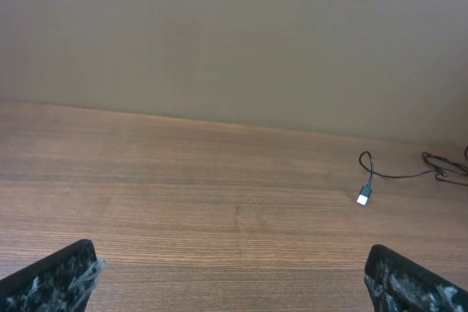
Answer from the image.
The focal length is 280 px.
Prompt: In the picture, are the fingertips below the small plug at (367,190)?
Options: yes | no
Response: yes

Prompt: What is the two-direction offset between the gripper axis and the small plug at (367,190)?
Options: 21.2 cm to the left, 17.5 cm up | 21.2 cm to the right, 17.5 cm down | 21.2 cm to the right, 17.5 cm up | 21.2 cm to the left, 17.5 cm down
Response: 21.2 cm to the right, 17.5 cm down

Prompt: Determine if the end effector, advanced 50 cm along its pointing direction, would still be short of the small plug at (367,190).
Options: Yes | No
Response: No

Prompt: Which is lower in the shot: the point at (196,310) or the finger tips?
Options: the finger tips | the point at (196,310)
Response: the point at (196,310)

